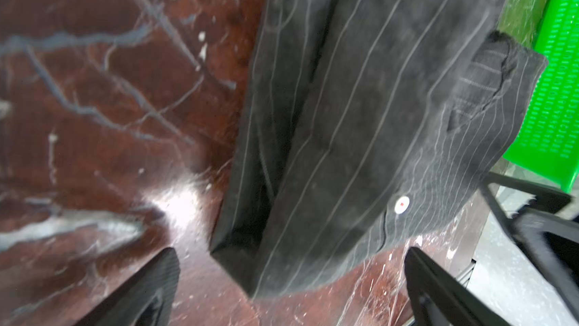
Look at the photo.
Would the cloth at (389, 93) remain out ahead of the end effector after it moves 0.04 m forward? (Y/N)

N

Is the gripper currently to the right of the cloth, so that it must move left? (Y/N)

N

